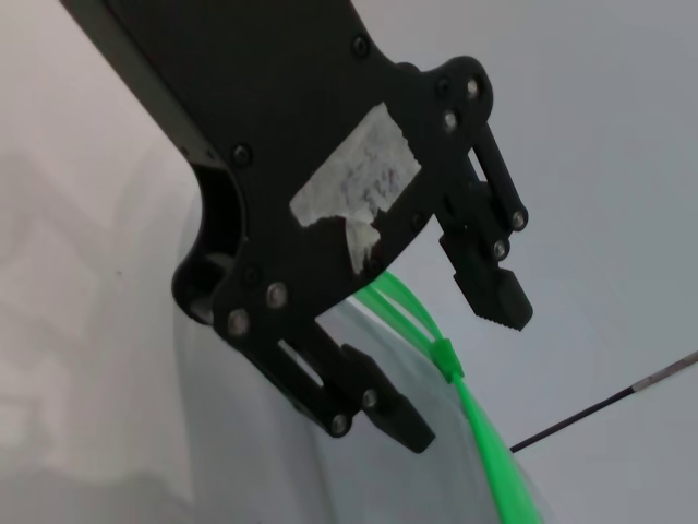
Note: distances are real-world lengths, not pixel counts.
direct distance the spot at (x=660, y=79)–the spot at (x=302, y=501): 294 mm
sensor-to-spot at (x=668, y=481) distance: 361 mm
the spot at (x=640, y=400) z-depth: 369 mm
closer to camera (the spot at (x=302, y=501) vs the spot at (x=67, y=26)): The spot at (x=302, y=501)
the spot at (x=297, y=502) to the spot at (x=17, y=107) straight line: 255 mm
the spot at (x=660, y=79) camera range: 361 mm
